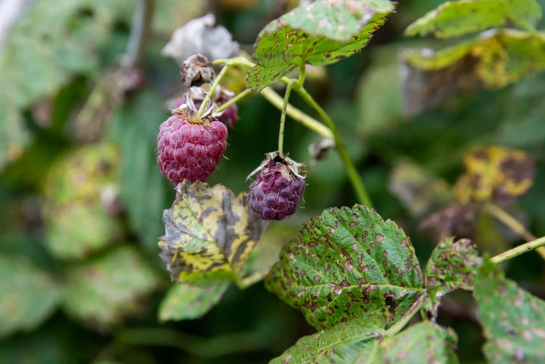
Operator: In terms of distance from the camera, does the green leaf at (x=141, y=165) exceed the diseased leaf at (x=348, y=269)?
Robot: yes
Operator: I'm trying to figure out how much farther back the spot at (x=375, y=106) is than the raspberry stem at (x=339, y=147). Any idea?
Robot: 3.6 inches
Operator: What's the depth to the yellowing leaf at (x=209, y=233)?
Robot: 7.0 inches
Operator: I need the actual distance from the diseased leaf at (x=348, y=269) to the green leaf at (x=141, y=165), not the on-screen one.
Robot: 5.4 inches
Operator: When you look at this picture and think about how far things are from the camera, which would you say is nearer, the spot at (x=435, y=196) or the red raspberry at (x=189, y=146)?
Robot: the red raspberry at (x=189, y=146)
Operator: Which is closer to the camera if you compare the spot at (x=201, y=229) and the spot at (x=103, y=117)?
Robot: the spot at (x=201, y=229)
